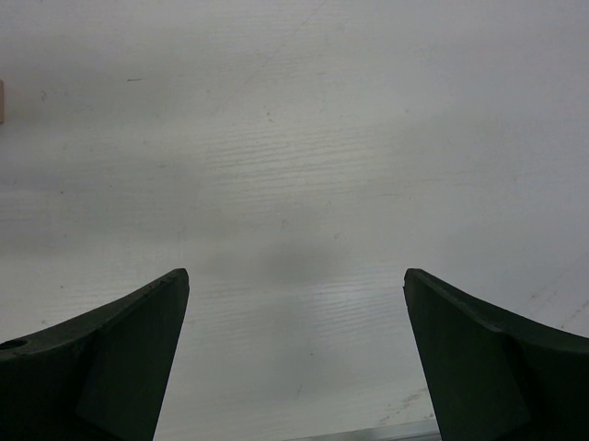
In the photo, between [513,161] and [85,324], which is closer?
[85,324]

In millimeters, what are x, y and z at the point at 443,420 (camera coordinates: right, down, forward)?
(44, 61, 113)

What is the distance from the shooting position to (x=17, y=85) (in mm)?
241

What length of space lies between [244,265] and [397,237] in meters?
0.109

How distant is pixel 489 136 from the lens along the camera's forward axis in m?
0.259

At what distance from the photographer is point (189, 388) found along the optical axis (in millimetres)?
251

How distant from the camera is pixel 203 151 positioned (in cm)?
24.8

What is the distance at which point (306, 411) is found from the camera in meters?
0.256

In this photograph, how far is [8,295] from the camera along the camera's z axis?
9.56 inches

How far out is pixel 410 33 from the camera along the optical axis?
0.833ft

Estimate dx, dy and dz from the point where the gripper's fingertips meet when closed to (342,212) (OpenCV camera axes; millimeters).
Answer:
(30, -27, 105)

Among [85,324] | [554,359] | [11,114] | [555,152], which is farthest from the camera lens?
[555,152]

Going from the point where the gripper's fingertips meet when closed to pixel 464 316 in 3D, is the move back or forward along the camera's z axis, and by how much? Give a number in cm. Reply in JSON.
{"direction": "back", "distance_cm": 5.2}

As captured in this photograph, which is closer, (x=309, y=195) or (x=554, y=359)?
(x=554, y=359)

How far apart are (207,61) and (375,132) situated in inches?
4.98

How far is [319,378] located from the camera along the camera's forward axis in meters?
0.256

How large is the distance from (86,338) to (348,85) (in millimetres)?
228

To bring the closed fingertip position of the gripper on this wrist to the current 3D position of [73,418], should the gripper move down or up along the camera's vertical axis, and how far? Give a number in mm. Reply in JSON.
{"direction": "down", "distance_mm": 21}

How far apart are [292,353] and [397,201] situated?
13.0cm

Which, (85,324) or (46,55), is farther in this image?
(46,55)

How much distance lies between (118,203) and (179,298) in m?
0.141

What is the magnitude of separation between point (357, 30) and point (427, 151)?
9.8 centimetres

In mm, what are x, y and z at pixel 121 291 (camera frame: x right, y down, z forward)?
(-124, 45, 247)

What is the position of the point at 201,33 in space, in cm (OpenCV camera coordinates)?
(-6.9, -13.3, 24.6)

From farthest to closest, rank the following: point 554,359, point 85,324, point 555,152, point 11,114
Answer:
1. point 555,152
2. point 11,114
3. point 85,324
4. point 554,359

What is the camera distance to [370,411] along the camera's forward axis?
259 mm

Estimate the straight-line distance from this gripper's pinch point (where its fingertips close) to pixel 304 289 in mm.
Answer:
108
